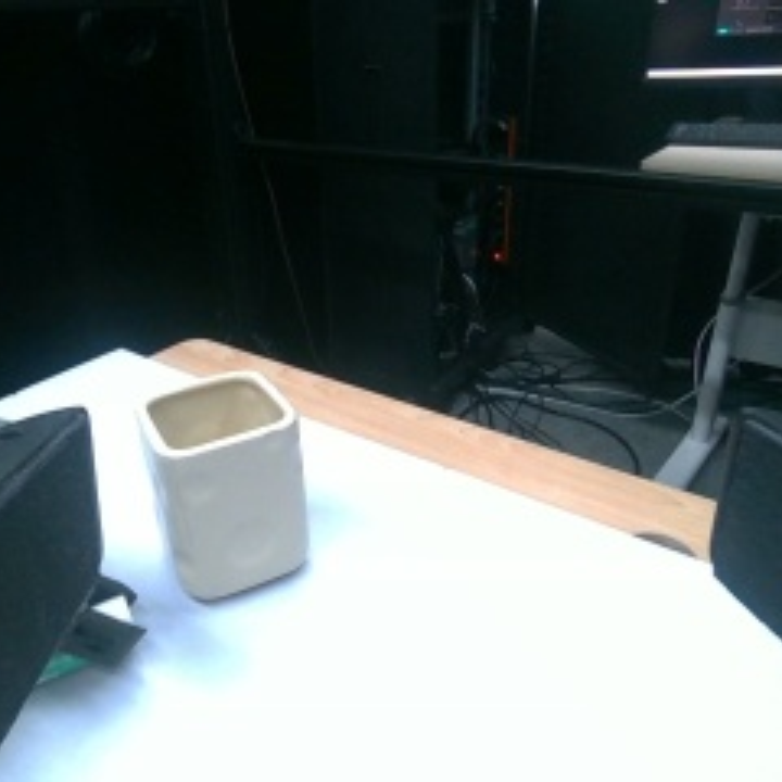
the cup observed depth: 37.1cm
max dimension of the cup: 12.8cm
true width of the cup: 8.0cm
